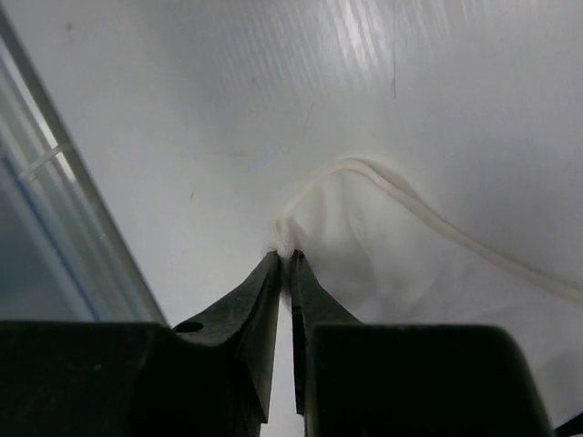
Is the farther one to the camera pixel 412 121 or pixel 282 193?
pixel 282 193

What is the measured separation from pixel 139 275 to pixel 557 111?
9.09 inches

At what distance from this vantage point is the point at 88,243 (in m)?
0.242

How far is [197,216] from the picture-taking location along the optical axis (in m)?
0.186

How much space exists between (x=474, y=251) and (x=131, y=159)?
171 mm

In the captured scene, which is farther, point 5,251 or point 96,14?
point 5,251

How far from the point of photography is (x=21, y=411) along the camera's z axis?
3.0cm

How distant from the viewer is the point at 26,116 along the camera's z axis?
0.216 m

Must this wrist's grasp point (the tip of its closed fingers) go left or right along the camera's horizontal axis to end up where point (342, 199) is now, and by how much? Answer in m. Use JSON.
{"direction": "right", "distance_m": 0.023}

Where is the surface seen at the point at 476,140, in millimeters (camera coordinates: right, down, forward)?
(57, -24, 113)

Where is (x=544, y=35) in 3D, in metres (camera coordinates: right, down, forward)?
(0.066, -0.049, 0.096)

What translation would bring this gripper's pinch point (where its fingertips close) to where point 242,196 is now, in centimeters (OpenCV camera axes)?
(-2.1, -2.8, 1.7)

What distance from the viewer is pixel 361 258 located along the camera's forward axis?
0.150 metres

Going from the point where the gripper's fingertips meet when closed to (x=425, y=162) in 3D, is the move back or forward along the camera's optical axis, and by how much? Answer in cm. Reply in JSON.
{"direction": "back", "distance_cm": 2.6}

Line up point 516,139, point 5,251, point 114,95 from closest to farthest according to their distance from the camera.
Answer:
point 516,139
point 114,95
point 5,251

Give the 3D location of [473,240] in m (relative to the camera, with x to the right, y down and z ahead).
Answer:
(0.062, 0.009, 0.126)

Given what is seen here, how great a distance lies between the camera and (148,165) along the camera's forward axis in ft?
0.616

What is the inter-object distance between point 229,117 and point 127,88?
0.061 m

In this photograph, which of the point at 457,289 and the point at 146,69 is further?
the point at 146,69

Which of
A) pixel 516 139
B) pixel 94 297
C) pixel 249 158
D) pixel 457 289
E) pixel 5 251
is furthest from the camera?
pixel 5 251

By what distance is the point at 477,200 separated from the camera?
121mm

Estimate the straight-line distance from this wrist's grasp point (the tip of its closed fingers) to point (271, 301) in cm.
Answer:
4.3

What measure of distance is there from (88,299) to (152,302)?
7.3cm

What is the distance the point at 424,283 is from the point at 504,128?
2.51 inches

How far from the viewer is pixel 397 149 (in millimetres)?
126

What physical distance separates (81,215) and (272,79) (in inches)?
6.75

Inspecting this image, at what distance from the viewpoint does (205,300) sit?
0.691 feet
